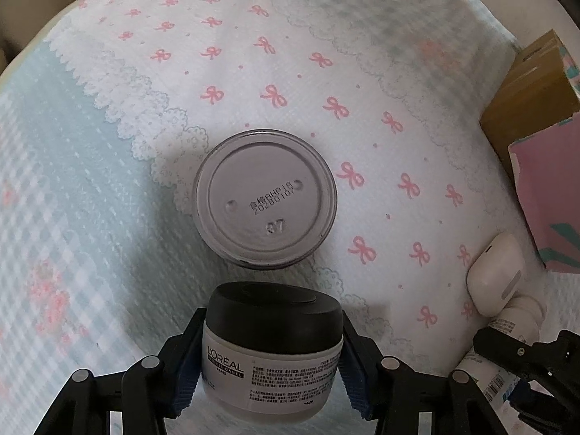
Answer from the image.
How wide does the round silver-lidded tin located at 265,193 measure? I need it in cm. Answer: Approximately 5.0 cm
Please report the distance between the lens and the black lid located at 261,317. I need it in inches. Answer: Approximately 3.0 in
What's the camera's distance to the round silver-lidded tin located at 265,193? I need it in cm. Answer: Approximately 8.3 cm
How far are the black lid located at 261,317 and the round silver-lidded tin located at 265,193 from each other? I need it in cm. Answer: Approximately 4.0 cm
